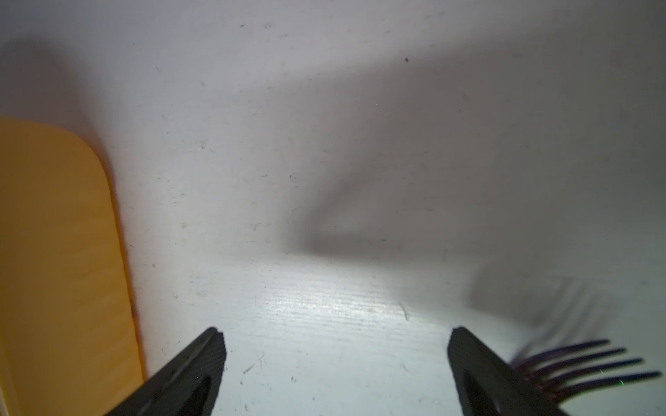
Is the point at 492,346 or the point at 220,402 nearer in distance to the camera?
the point at 492,346

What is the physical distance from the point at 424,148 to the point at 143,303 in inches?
8.08

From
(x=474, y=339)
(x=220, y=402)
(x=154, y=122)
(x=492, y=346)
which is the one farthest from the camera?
(x=220, y=402)

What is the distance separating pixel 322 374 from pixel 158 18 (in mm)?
210

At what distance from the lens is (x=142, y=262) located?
0.160m

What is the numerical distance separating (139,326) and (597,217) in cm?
26.9

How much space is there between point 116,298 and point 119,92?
12.1 cm

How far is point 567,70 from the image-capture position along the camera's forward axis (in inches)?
3.49

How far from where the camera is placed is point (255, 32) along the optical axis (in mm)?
117

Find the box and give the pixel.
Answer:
(53, 251)

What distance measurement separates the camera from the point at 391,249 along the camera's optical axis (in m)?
0.115

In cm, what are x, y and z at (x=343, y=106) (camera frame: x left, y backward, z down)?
(-0.5, -11.1, -4.4)

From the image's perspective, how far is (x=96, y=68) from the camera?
0.481 ft

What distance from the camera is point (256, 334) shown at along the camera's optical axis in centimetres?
14.4

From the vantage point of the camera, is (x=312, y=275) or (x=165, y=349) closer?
(x=312, y=275)

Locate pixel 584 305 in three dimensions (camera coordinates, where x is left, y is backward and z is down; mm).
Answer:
(-105, -98, 39)

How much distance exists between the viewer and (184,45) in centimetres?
12.8

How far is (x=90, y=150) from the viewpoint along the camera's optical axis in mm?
145
